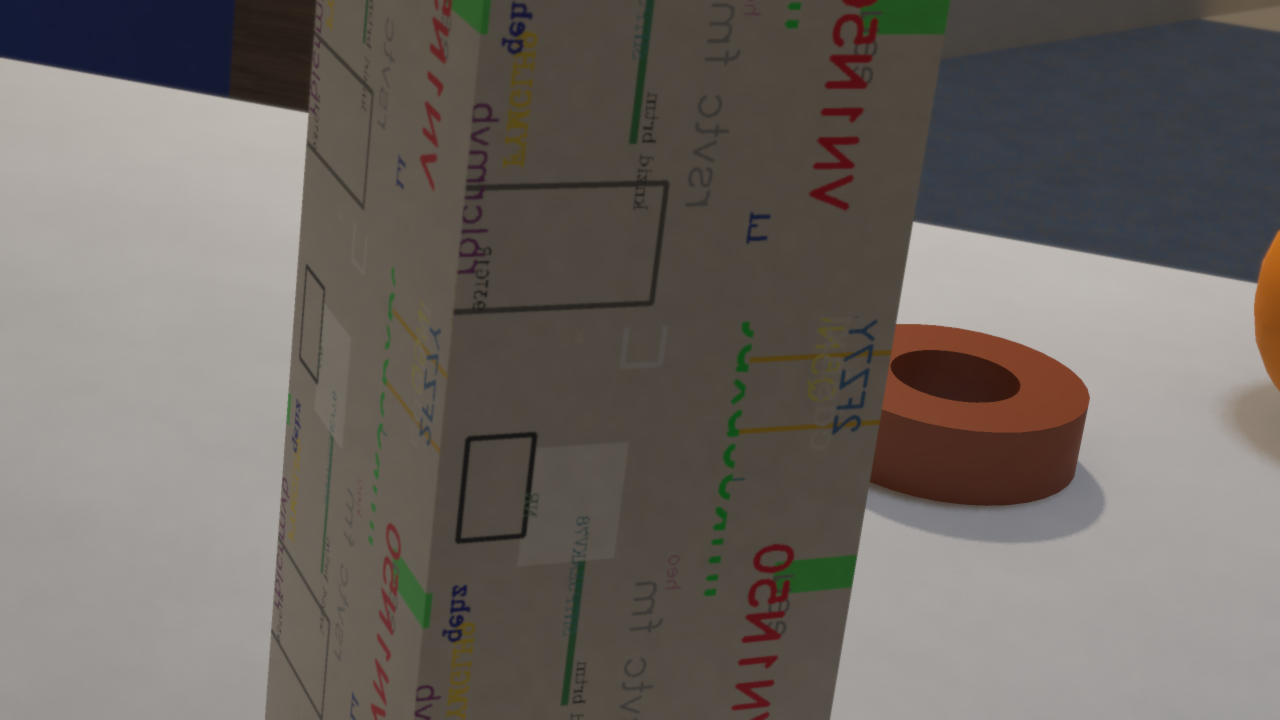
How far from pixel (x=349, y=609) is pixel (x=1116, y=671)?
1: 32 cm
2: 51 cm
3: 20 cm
3
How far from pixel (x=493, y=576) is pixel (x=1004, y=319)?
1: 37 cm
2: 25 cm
1
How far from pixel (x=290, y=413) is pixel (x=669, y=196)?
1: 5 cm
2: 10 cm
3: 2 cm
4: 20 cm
2
